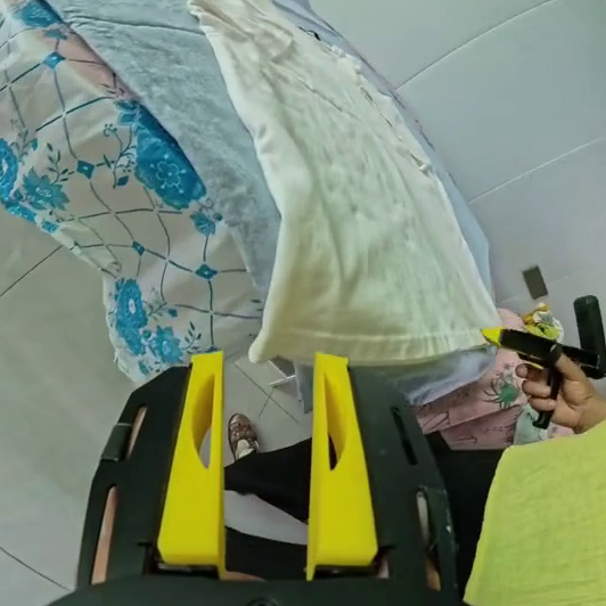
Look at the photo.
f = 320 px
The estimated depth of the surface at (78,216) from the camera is 11.1 in.
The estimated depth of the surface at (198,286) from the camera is 12.0 in.
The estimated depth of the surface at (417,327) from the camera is 15.0 in.
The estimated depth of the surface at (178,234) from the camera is 11.2 in.
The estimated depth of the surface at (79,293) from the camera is 39.4 in.
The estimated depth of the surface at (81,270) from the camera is 40.3 in.
